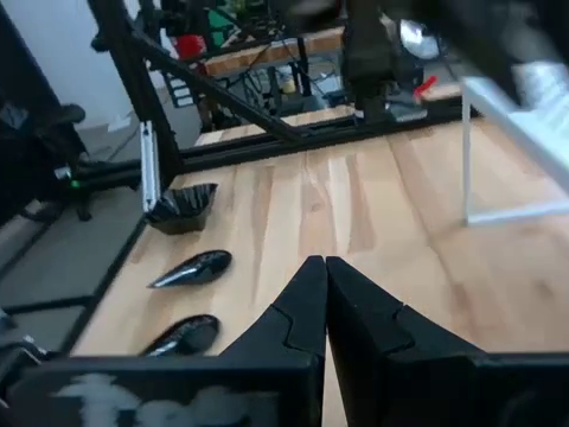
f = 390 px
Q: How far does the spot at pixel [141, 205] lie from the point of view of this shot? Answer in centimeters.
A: From the viewpoint of this photo, the spot at pixel [141, 205] is 62.2 cm away.
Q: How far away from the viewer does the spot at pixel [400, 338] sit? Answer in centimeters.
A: Along the camera's viewing axis, the spot at pixel [400, 338] is 6.3 cm out.
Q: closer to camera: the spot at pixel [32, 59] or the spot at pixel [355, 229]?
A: Between the spot at pixel [355, 229] and the spot at pixel [32, 59], the nearer to the camera turns out to be the spot at pixel [355, 229].
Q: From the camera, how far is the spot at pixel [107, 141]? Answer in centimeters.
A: The range from the camera to the spot at pixel [107, 141] is 365.6 cm.
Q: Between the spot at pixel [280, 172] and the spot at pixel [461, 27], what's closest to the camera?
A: Between the spot at pixel [280, 172] and the spot at pixel [461, 27], the one that comes first in depth is the spot at pixel [461, 27].
